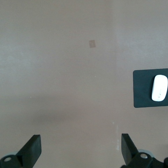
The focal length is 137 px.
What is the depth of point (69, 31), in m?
0.550
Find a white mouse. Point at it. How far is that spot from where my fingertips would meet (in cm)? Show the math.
Where the fingertips would meet: at (81, 136), depth ≈ 16.4 cm
White mouse: at (160, 88), depth ≈ 56.1 cm
Forward = object depth − fingertip depth = 56.1 − 16.4 = 39.7 cm
Right of the fingertips ≈ 30.0 cm
Down from the fingertips ≈ -5.0 cm
Straight-line distance = √(forward² + right² + down²) = √(39.7² + 30.0² + (-5.0)²) = 50.0 cm
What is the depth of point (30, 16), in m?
0.542
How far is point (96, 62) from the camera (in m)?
0.566
